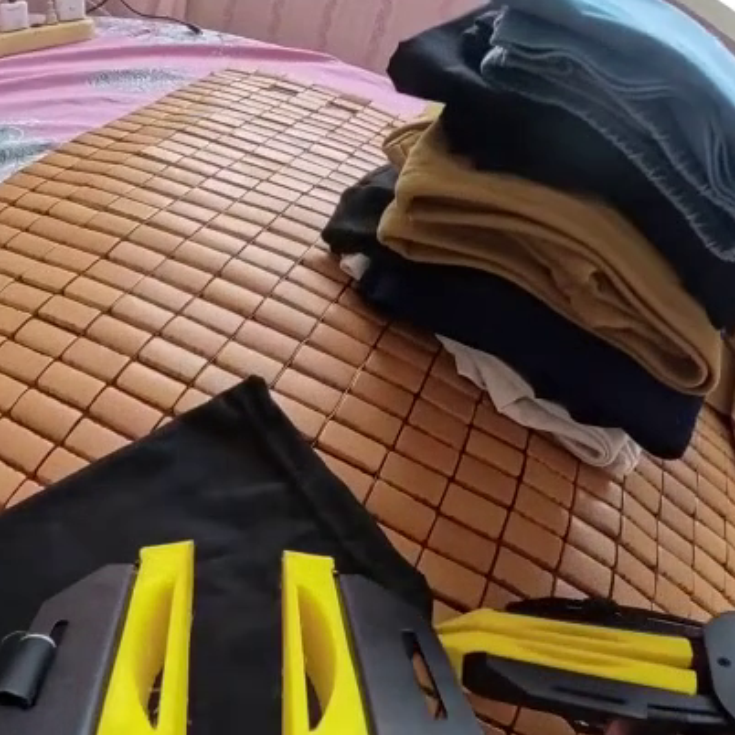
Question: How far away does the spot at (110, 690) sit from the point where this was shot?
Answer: 6.2 cm.

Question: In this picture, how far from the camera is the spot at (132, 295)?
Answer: 29.1 cm.

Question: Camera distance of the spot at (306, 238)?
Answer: 37.3 cm.

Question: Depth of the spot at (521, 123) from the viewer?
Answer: 24.9 cm.

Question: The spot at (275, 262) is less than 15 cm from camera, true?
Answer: No.

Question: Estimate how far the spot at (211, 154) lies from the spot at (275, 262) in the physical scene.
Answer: 16.7 cm.

